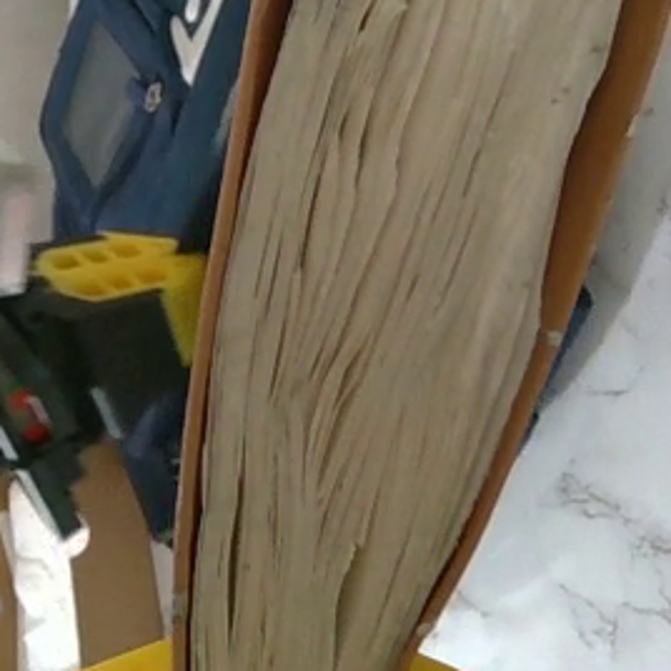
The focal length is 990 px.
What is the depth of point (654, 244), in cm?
32.0
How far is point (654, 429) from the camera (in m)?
0.317
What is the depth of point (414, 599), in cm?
6.5
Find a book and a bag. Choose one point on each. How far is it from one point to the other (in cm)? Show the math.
Book: pixel (446, 158), depth ≈ 6.1 cm
Bag: pixel (148, 36), depth ≈ 53.4 cm
Offset across the image ≈ 16.1 cm
Depth offset = 53.4 - 6.1 = 47.3 cm
Total distance = √(offset across the image² + depth offset²) = √(16.1² + 47.3²) = 50.0 cm
